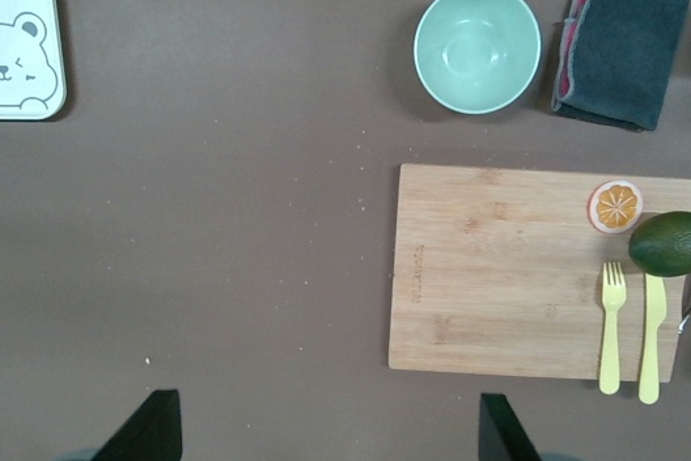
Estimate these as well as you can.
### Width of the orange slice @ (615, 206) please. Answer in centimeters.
About 6 centimeters across.

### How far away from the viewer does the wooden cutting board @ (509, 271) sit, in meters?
0.56 meters.

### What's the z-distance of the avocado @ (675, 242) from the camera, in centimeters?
Around 49 centimeters.

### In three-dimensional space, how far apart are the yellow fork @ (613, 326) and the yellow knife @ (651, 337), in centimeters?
Close to 5 centimeters.

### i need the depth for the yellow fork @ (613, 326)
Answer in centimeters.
57 centimeters or so.

